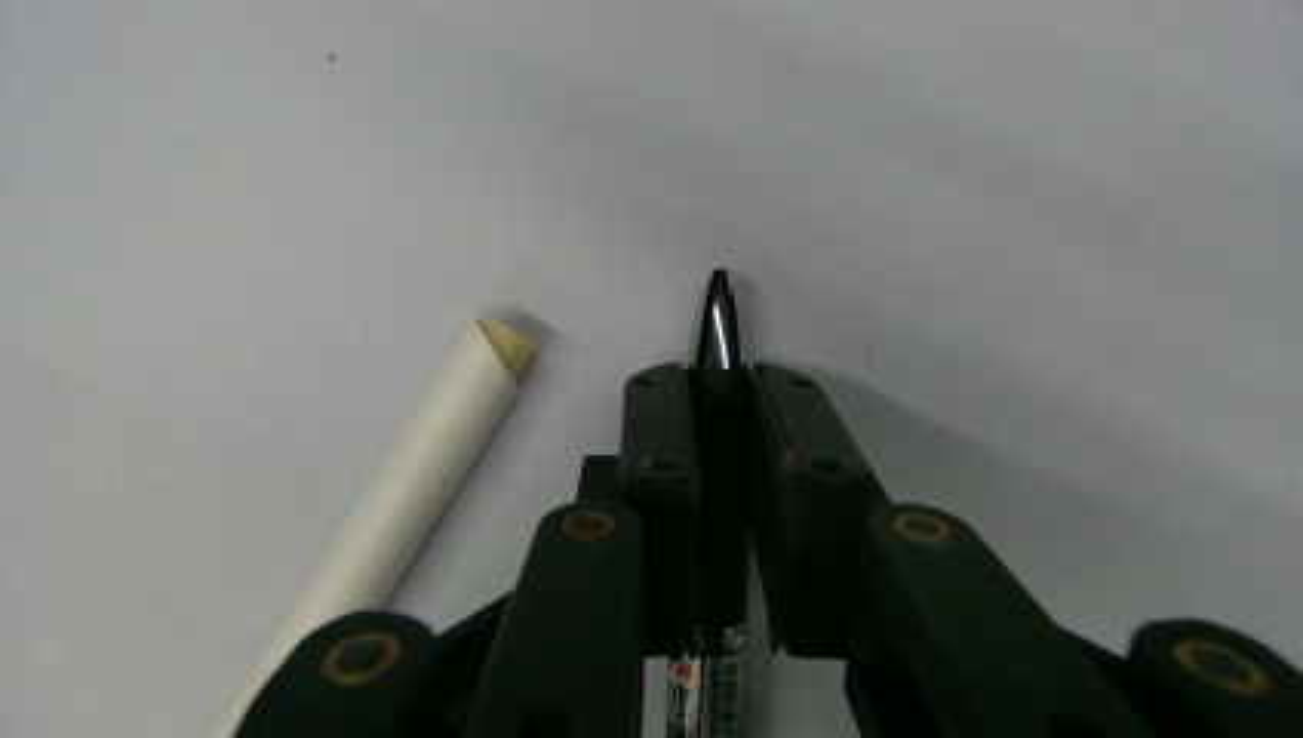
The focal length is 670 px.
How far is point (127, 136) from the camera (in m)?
0.124
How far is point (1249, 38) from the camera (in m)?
0.111
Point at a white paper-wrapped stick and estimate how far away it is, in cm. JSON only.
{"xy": [437, 447], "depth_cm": 10.7}
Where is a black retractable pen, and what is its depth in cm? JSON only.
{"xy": [720, 548], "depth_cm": 9.1}
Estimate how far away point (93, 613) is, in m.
0.117
